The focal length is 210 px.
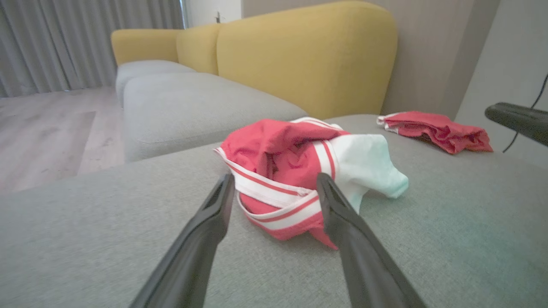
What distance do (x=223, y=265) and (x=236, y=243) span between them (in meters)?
0.021

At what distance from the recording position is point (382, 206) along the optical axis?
0.225m

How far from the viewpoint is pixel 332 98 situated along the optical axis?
698mm

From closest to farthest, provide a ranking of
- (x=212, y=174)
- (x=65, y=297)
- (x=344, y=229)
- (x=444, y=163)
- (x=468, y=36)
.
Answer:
(x=344, y=229)
(x=65, y=297)
(x=212, y=174)
(x=444, y=163)
(x=468, y=36)

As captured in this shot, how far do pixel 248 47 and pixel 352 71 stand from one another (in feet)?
2.031

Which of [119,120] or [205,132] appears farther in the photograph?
[119,120]

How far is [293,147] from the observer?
0.211 meters

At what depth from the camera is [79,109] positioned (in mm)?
1807

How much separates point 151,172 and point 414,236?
1.041 feet

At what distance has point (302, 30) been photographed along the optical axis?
0.733 m

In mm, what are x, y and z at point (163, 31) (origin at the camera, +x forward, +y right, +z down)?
(2216, -1204, -1434)

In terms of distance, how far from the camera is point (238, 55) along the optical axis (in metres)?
1.168

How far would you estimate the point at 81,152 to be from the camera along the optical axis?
3.588 ft

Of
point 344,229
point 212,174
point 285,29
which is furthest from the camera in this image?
point 285,29

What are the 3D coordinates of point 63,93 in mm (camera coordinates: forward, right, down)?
(2349, -2493, -820)

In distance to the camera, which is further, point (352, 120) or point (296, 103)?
point (296, 103)

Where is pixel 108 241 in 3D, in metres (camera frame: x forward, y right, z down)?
(0.175, -0.143, 0.068)

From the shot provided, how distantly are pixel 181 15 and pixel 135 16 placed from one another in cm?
57.8

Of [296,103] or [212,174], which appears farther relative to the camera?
[296,103]

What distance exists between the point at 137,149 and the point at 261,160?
426mm

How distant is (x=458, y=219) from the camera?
0.219 m

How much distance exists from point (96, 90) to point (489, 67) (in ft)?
11.427

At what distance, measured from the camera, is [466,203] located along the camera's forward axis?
0.797ft
